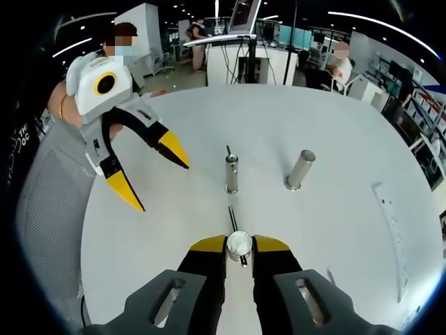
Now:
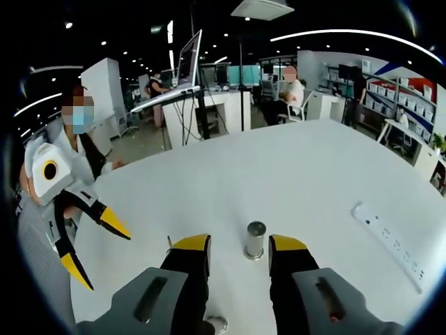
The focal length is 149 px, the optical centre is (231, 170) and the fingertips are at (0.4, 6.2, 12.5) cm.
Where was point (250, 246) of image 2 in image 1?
[291, 177]
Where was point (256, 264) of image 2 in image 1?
[295, 194]
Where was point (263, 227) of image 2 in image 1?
[312, 155]
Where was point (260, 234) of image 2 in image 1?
[310, 160]
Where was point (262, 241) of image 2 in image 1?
[307, 170]
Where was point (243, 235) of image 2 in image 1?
[284, 167]
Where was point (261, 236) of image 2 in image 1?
[310, 162]
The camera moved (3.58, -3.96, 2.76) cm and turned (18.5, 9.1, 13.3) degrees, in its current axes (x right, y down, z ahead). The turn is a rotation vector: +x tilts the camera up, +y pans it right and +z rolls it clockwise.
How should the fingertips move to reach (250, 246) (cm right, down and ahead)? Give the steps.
In image 1: (291, 177)
Lens distortion: too large to triangulate
Depth ≈ 15.5 cm
Right of the camera ≈ 2.2 cm
Down from the camera ≈ 8.8 cm
Offset = (right, down, depth) − fingertips = (2.2, 8.8, 15.5) − (0.4, 6.2, 12.5) = (1.8, 2.6, 3.0) cm
Between the fingers? no
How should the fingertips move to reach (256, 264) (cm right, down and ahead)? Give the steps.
In image 1: (295, 194)
Lens distortion: too large to triangulate
Depth ≈ 16.3 cm
Right of the camera ≈ 3.1 cm
Down from the camera ≈ 12.0 cm
Offset = (right, down, depth) − fingertips = (3.1, 12.0, 16.3) − (0.4, 6.2, 12.5) = (2.7, 5.8, 3.8) cm
Between the fingers? no
